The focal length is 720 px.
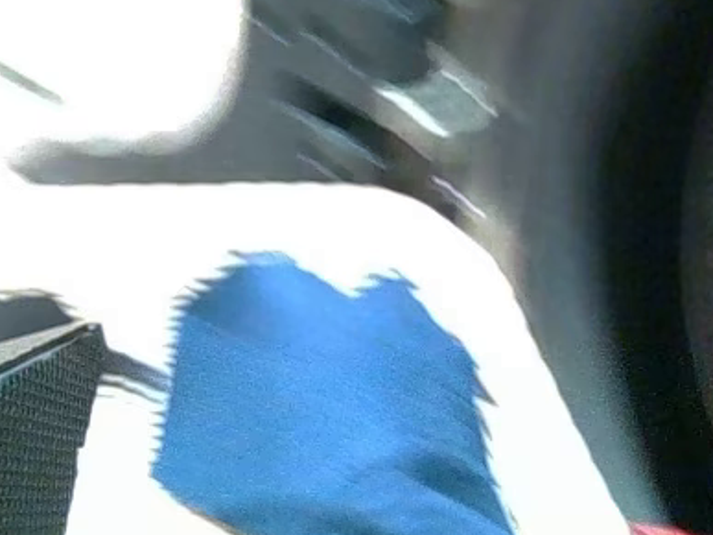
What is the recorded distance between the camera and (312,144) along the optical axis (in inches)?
9.77

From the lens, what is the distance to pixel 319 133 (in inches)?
9.63

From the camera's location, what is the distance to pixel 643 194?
19.8 centimetres

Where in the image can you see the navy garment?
(334, 425)

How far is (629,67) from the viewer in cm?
17.3

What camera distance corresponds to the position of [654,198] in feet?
0.65

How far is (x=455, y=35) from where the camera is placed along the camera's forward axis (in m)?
0.21

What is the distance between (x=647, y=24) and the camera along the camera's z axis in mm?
165
